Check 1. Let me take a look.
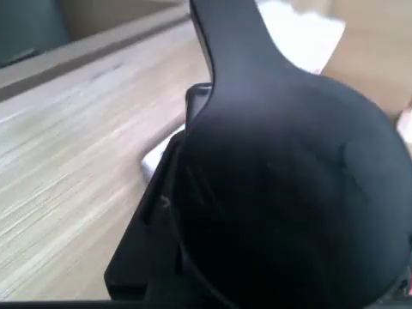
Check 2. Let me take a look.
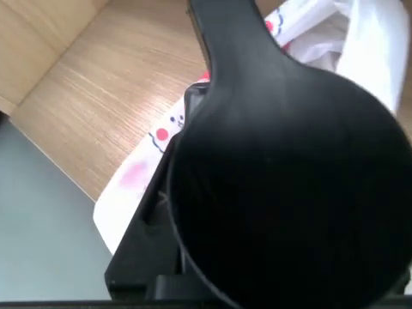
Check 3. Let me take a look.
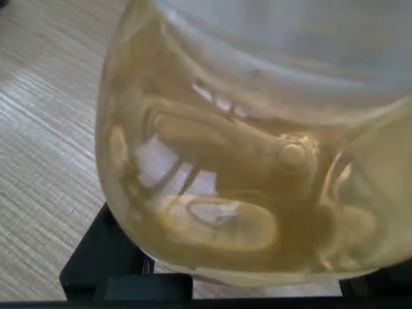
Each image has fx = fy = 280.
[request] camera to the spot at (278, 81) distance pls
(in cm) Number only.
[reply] 21.1
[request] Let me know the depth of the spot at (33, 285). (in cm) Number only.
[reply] 15.5
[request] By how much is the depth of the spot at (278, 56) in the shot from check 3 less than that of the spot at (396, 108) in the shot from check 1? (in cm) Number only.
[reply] 51.1
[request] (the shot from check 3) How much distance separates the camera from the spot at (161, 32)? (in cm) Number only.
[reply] 22.6
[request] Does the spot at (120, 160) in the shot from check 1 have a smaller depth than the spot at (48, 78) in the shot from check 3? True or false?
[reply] False
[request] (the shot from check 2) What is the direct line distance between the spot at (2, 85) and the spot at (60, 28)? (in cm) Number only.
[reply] 13.4
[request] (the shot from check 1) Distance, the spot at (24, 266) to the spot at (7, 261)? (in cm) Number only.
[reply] 1.9
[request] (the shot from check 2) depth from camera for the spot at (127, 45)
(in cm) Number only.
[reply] 46.2
